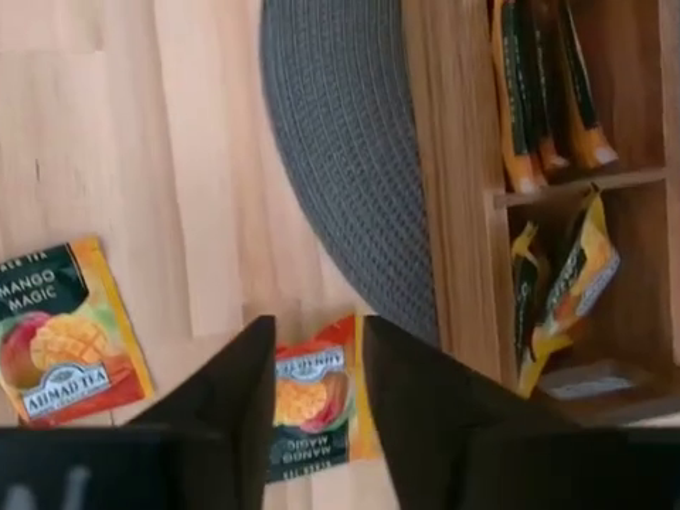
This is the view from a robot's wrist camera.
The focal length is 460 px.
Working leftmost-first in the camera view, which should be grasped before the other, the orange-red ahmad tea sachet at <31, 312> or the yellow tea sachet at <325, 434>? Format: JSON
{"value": "the orange-red ahmad tea sachet"}
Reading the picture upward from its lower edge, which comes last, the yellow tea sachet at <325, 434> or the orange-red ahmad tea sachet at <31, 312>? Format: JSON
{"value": "the orange-red ahmad tea sachet"}
